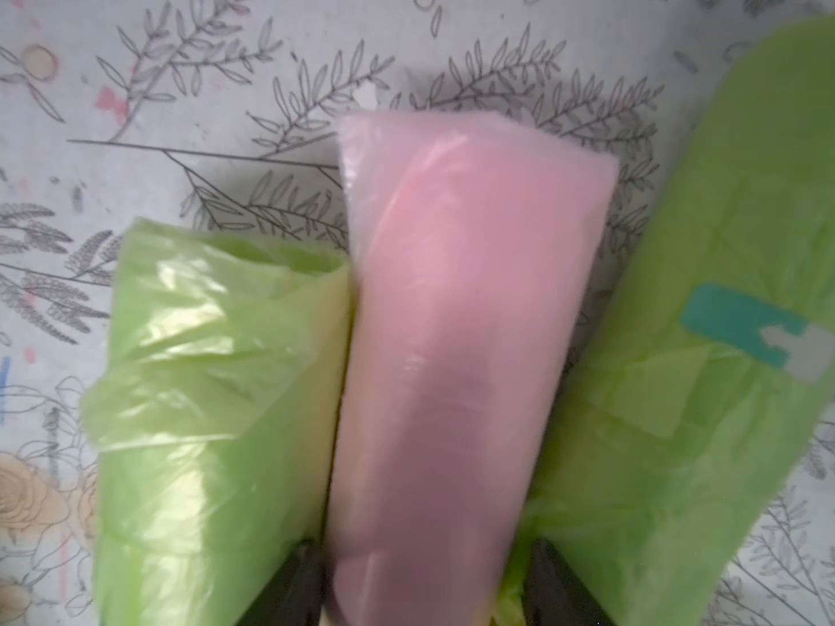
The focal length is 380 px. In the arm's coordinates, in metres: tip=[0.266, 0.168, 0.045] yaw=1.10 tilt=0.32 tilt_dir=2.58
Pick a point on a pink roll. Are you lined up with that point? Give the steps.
Pink roll: pixel (469, 307)
Where the gripper would land: (426, 560)
Error right in the picture ≈ 0.007 m
Error up in the picture ≈ 0.060 m
Picture right, in the arm's axes = (cos(yaw), sin(yaw)) = (cos(1.10), sin(1.10)) = (0.454, 0.891)
Picture up, in the arm's axes = (-sin(yaw), cos(yaw)) = (-0.891, 0.454)
Move = error right * picture right + error up * picture up = 0.007 * (0.454, 0.891) + 0.060 * (-0.891, 0.454) = (-0.050, 0.033) m
Goal = tip + move = (0.266, 0.168) + (-0.050, 0.033) = (0.216, 0.201) m
Length of the move = sqrt((-0.050)^2 + 0.033^2) = 0.060 m
Lined up (within 0.02 m)? 0.060 >= 0.02, so no
